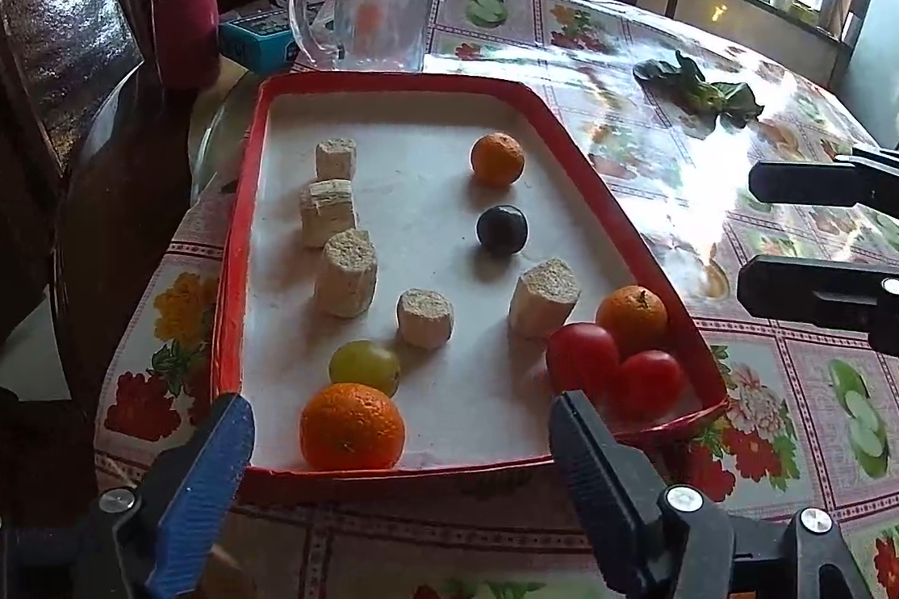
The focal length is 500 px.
1. Spin the picture a full turn in its own plane. Which side of the dark plum is the magenta flask on then, left or right?
Options: right | left
left
2. Towing the magenta flask and the dark plum away from the lens together, is the magenta flask the trailing one?
Options: yes | no
no
3. If the dark plum were put where the magenta flask is and the magenta flask where the dark plum is, would the magenta flask be moving toward the camera?
Options: yes | no
yes
4. For a person standing opposite the camera and facing it, which side of the dark plum is the green fruit near (363, 366) on from their point of view, left or right?
Options: left | right
right
5. Sliding the camera sideways to get the magenta flask out of the shot quickest, which way should it move, left or right?
Options: left | right
right
6. Reading the image line by line, starting at the top like a page of text, which of the magenta flask or the dark plum comes earlier?
Options: the dark plum | the magenta flask
the magenta flask
